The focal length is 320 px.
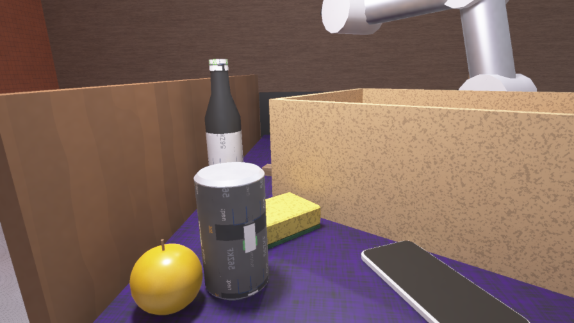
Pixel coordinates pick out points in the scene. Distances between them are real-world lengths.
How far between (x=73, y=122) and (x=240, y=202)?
164mm

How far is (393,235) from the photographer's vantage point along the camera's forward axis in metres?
0.410

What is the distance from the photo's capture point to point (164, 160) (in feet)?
1.467

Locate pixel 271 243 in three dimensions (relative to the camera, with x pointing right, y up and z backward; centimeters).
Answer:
(-1.9, -10.1, -40.0)

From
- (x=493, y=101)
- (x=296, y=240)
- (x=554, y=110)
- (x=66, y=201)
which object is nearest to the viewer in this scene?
(x=66, y=201)

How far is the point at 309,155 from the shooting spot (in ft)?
1.531

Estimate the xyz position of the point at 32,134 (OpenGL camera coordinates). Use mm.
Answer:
(-193, 20, -245)

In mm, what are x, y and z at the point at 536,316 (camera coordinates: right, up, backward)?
(219, -136, -282)

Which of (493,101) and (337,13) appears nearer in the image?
(493,101)

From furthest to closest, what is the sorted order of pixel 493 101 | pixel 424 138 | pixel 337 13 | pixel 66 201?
1. pixel 337 13
2. pixel 493 101
3. pixel 424 138
4. pixel 66 201

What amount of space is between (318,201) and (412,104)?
312 millimetres

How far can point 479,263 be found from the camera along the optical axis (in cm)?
35.1

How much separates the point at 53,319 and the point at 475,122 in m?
0.421

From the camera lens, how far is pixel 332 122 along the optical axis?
0.430m

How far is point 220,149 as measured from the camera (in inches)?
20.87

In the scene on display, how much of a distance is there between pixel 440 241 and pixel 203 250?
266mm

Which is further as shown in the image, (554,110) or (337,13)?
(337,13)

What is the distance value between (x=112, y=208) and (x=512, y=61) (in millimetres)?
724

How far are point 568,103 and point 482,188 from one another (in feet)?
0.986

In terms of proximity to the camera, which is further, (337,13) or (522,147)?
(337,13)

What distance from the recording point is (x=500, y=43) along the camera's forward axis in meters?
0.615

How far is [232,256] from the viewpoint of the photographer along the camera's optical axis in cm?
29.3

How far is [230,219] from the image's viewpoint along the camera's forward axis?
28.3cm
